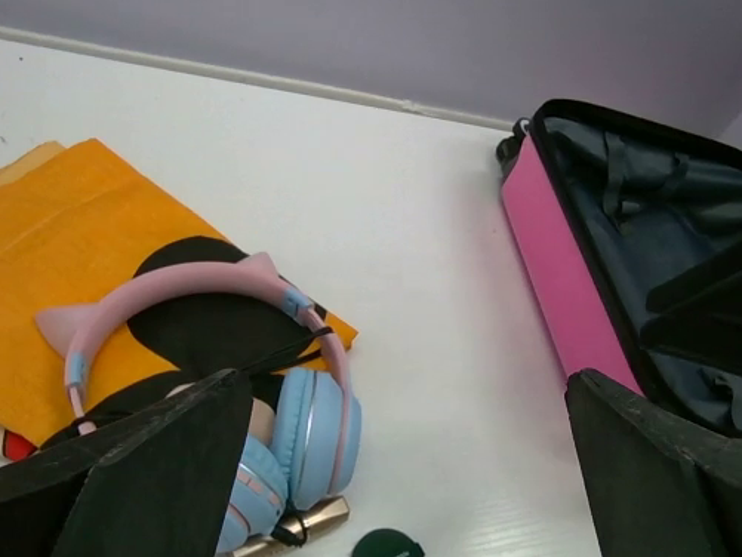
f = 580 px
Query: whats the distance to the cloth at (59, 227) from the gripper fingers
Report lengths in cm.
Result: 39.4 centimetres
Query: whats the distance to the headphones at (305, 465) from the gripper fingers
Report lengths in cm.
Result: 21.6 centimetres
